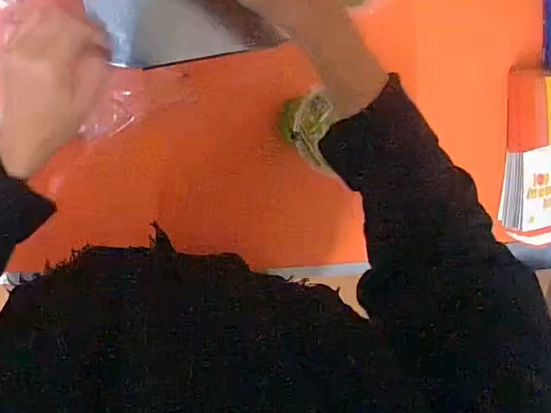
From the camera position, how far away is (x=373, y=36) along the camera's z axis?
63.3cm

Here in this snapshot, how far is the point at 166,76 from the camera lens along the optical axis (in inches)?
21.02

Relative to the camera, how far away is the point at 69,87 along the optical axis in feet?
1.043

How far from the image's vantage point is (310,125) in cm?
49.0
